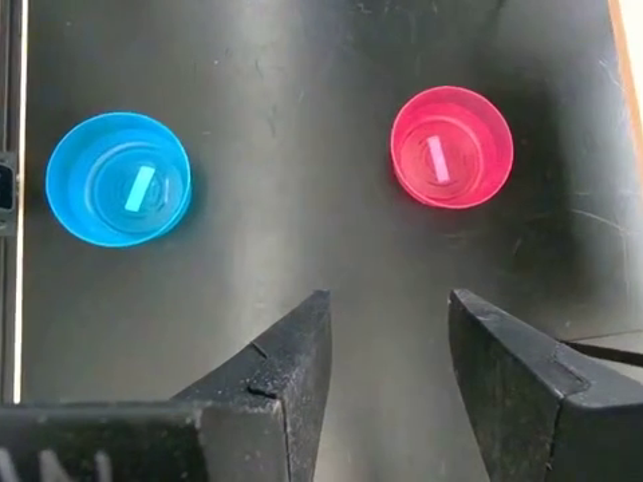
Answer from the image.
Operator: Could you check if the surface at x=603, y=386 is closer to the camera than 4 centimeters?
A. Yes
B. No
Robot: B
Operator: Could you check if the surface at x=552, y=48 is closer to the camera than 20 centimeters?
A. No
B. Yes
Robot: A
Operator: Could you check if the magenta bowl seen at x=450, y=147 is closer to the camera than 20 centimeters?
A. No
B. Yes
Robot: A
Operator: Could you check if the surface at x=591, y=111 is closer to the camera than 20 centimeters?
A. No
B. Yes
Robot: A
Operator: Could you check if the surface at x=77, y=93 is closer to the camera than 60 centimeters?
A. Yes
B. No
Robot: A
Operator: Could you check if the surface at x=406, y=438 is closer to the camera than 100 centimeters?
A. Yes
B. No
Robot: A
